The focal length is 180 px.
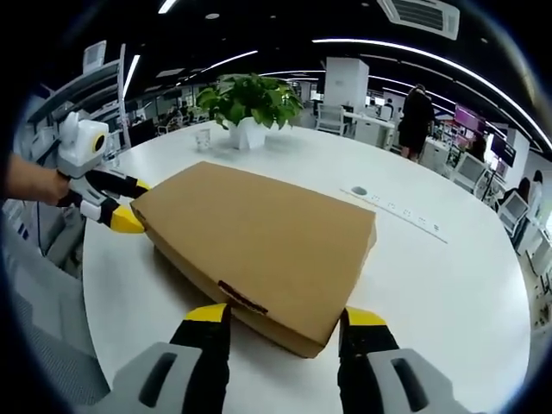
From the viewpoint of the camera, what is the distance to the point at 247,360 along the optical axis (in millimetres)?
144

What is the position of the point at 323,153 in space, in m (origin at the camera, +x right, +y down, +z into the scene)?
(0.150, -0.259, 0.637)

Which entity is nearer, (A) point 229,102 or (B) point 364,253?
(B) point 364,253

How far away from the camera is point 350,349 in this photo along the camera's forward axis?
0.204 ft

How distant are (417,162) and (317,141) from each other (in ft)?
7.702

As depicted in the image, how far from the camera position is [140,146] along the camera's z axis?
98.7cm

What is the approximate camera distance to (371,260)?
0.250 m

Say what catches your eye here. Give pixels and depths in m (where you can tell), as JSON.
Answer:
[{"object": "cable strip", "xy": [397, 210]}, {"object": "box", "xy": [263, 233], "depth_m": 0.148}, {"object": "glass", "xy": [202, 138]}]

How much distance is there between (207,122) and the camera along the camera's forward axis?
4.686ft

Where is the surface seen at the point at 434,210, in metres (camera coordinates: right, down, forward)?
(0.411, -0.031, 0.370)

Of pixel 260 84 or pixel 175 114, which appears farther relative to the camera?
pixel 175 114

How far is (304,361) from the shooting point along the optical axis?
0.144m

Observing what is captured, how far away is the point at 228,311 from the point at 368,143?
3176 mm

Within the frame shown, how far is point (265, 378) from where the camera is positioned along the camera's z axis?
129 millimetres

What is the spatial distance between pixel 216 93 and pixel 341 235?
2.148ft

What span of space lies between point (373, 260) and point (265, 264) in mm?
199

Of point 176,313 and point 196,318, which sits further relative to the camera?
point 176,313

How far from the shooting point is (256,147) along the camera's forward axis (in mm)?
659
